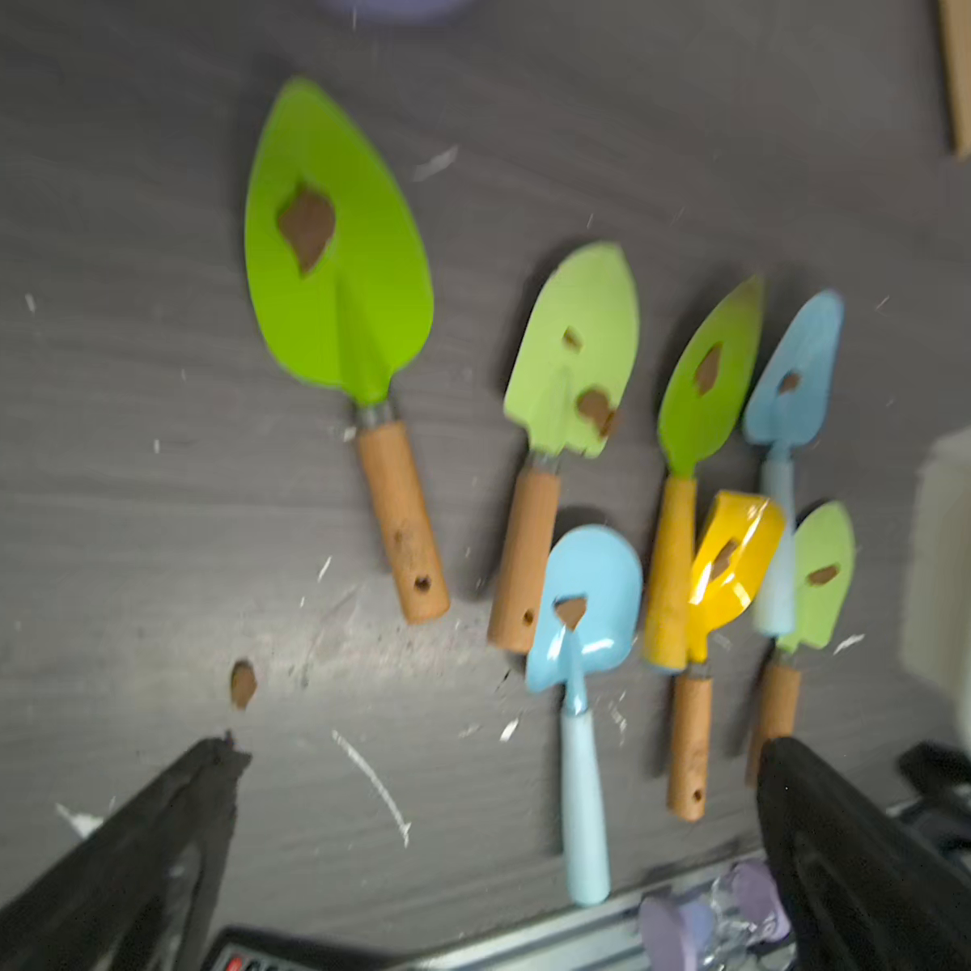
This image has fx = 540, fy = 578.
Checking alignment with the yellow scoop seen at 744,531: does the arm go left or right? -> right
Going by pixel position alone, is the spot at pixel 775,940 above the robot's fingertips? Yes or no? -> no
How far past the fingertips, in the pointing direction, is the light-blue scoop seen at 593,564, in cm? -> about 17.7 centimeters
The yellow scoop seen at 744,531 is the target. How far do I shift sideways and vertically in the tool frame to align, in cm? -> right: 15.9 centimeters and down: 9.6 centimeters
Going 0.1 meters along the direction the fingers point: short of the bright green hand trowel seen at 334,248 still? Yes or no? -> yes
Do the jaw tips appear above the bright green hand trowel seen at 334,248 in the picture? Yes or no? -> no
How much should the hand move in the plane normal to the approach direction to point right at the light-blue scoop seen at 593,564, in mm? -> right: 58 millimeters and down: 88 millimeters
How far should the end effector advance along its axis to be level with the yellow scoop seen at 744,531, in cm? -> about 22.0 centimeters
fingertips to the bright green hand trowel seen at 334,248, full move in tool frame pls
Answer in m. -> left: 0.060 meters, up: 0.064 meters and forward: 0.165 meters
